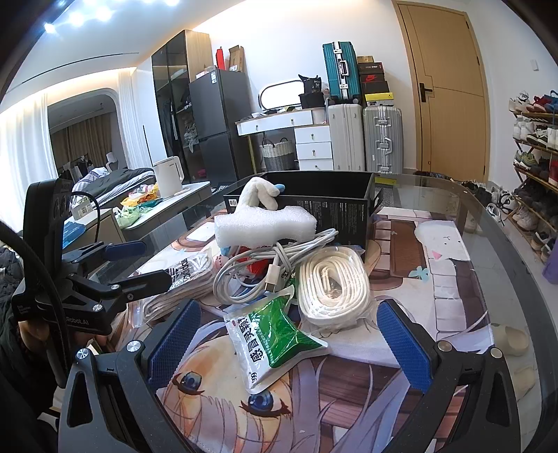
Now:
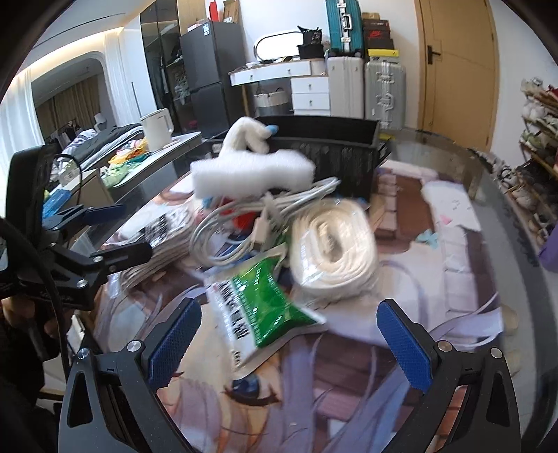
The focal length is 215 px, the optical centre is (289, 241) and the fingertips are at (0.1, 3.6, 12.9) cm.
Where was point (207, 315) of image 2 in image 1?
[227, 344]
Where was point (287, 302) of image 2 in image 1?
[295, 330]
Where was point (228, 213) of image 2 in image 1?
[244, 260]
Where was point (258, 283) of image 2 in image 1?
[271, 317]
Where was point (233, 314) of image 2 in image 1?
[250, 342]
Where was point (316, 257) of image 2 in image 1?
[320, 294]
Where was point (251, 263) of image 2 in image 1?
[265, 302]
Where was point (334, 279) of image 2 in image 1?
[335, 311]
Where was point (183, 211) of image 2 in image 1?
[204, 257]
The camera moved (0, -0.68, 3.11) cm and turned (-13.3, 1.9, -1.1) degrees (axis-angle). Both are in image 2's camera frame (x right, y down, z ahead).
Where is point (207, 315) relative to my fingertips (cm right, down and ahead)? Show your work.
Match in image 1: (227, 344)
Lens distortion: too large to triangulate
Estimated depth ≈ 13.7 cm
Right of the camera ≈ -5.8 cm
Down from the camera ≈ 5.2 cm
Offset = (right, down, depth) - fingertips = (-5.8, 5.2, 13.7) - (0.1, 3.6, 12.9) = (-5.9, 1.6, 0.8) cm
Between the fingers? no
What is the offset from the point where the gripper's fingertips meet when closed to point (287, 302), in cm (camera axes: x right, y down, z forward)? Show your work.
Match in image 1: (295, 330)
Lens distortion: too large to triangulate
Estimated depth ≈ 11.9 cm
Right of the camera ≈ -0.2 cm
Down from the camera ≈ 3.5 cm
Offset = (right, down, depth) - fingertips = (-0.2, 3.5, 11.9) - (0.1, 3.6, 12.9) = (-0.3, -0.1, -1.0) cm
Between the fingers? yes
